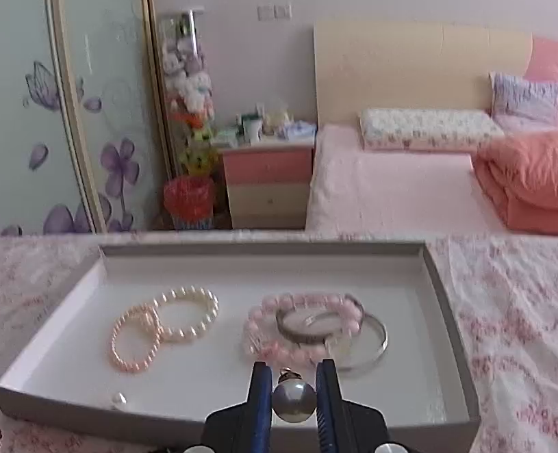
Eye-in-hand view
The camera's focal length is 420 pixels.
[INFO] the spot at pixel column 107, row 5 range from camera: 166 centimetres.
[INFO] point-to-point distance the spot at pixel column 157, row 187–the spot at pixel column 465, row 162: 160 centimetres.
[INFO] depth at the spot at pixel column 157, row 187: 230 centimetres.
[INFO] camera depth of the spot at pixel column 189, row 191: 206 centimetres.
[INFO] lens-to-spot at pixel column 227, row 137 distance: 210 centimetres.
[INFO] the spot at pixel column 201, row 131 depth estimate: 216 centimetres.
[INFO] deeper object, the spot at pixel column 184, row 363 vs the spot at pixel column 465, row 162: The spot at pixel column 465, row 162.
